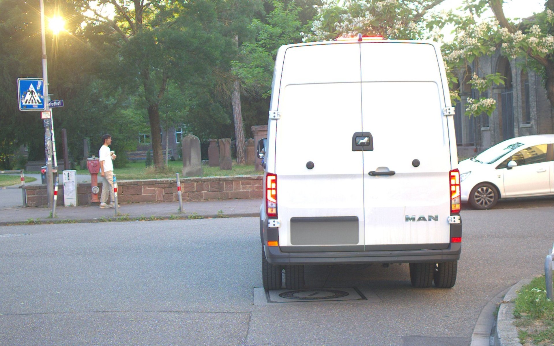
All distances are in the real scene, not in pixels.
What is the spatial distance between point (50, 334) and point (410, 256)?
3.41 meters

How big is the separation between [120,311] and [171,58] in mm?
31497

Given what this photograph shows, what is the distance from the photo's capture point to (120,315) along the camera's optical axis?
9271 mm

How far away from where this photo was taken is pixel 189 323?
8790 millimetres

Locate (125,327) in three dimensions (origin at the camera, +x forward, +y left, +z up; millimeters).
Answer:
(8671, 1308, -1378)

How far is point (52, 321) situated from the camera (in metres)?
9.08

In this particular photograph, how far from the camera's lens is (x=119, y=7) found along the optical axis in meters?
50.5

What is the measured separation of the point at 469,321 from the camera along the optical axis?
8875 mm

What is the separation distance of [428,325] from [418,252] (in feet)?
2.73

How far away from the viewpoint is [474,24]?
2297 cm

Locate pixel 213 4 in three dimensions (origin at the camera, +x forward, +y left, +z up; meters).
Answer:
(42.15, 2.61, 7.01)

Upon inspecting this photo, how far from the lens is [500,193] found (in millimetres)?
21858

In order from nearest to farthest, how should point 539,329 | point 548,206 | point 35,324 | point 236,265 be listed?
1. point 539,329
2. point 35,324
3. point 236,265
4. point 548,206

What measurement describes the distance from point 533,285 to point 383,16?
48.7 ft

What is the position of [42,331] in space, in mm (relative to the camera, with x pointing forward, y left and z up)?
(8524, 2006, -1391)

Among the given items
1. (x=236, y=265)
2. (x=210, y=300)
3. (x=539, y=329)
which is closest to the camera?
(x=539, y=329)

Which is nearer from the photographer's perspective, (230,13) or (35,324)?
(35,324)

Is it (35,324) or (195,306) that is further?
(195,306)

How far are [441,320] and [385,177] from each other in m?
1.42

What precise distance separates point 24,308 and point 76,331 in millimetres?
1642

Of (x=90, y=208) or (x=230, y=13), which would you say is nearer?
(x=90, y=208)

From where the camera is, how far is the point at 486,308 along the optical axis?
31.6 ft

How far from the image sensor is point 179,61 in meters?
45.0
